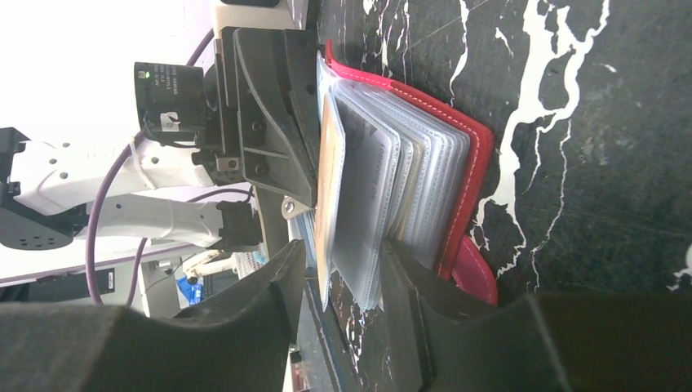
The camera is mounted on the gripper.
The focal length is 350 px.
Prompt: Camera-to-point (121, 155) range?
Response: 0.351 m

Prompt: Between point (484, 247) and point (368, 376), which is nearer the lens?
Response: Point (484, 247)

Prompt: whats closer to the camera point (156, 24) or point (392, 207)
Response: Point (392, 207)

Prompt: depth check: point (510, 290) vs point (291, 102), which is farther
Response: Point (291, 102)

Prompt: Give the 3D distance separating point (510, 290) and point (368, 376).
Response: 0.227 m

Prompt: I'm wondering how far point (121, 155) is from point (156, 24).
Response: 0.464 m

